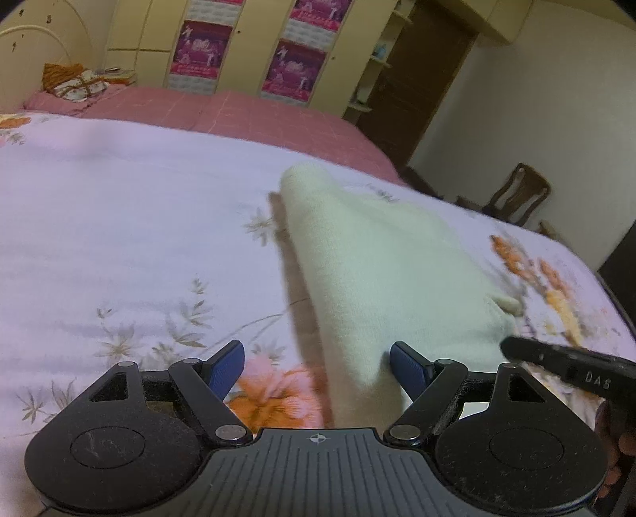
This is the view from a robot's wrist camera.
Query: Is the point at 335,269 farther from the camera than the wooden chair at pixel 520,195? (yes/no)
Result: No
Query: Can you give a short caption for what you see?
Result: Gripper facing folded pale green cloth on a bed
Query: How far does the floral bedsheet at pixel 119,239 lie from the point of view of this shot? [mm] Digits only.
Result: 164
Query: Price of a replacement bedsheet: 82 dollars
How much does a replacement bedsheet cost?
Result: A replacement bedsheet costs 82 dollars.
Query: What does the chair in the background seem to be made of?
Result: It seems to be made of dark wood.
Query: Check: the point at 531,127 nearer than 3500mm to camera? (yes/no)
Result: Yes
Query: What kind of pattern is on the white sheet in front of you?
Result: Flowers and leaves
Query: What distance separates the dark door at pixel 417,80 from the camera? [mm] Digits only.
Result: 2523
